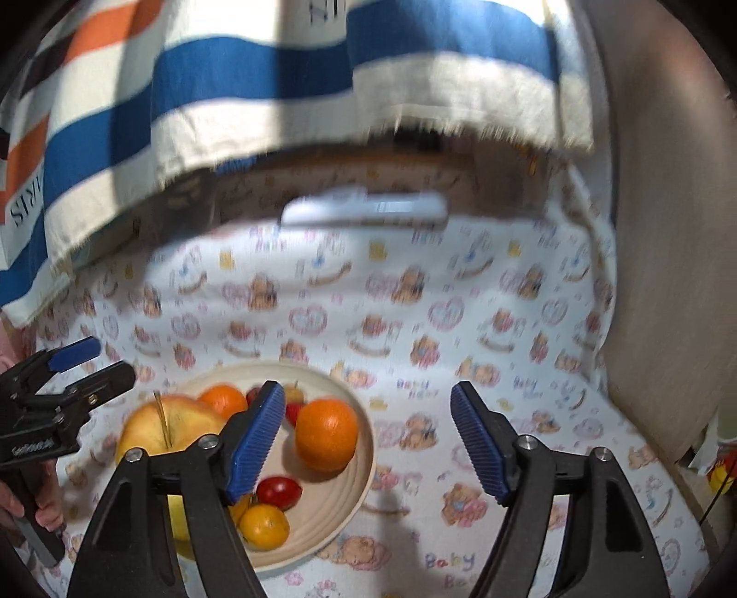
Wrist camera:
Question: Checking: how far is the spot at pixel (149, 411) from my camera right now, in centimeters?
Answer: 11.7 cm.

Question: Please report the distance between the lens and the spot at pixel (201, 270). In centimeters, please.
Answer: 22.3 cm.

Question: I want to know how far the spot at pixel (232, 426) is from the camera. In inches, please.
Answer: 3.0 in.

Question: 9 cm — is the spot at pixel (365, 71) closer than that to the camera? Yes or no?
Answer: No.

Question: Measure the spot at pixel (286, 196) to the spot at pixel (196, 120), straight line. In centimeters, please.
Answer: 18.0 cm.

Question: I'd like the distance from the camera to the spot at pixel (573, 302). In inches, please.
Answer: 10.1 in.

